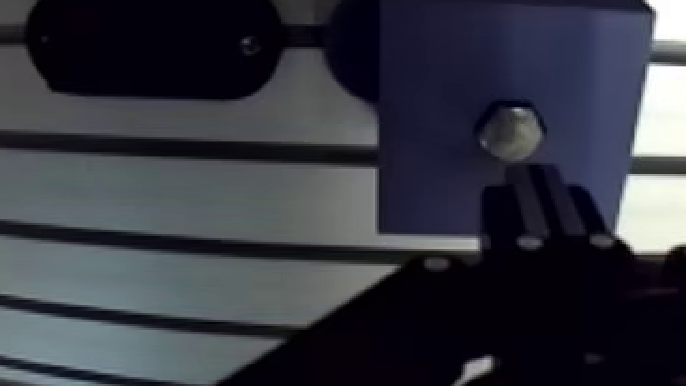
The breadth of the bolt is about two centimetres.
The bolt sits twenty centimetres from the camera.
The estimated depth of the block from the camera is nineteen centimetres.
